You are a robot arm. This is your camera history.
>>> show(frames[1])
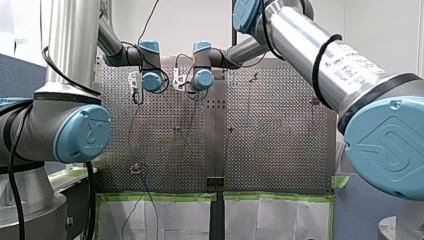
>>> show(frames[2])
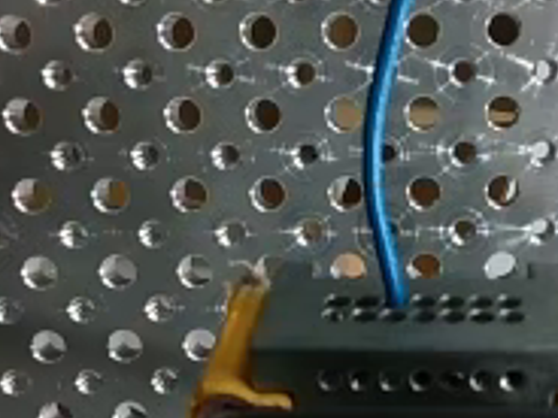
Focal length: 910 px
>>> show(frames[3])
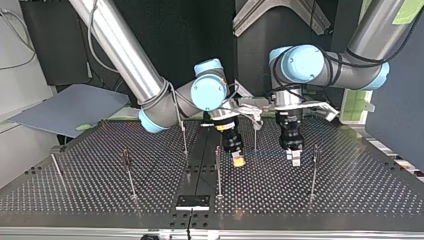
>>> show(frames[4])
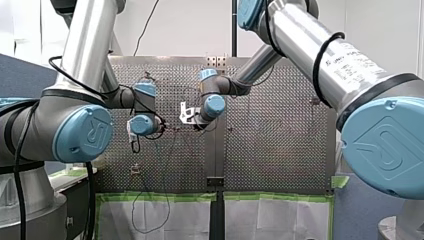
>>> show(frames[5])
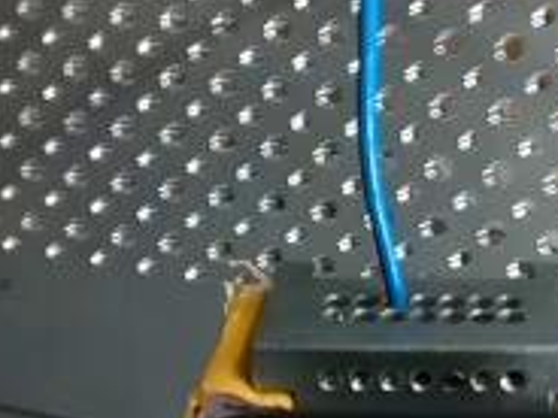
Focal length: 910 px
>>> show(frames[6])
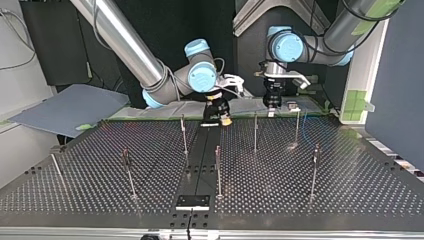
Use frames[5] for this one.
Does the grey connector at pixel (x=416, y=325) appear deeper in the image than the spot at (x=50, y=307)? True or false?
False.

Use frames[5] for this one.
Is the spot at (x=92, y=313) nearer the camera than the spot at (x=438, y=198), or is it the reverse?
The spot at (x=438, y=198).

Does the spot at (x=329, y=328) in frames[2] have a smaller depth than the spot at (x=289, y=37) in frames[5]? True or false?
True.

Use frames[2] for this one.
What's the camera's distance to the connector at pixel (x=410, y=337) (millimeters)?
113 mm.

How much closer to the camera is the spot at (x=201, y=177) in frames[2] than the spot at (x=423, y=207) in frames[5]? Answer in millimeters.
62 mm.

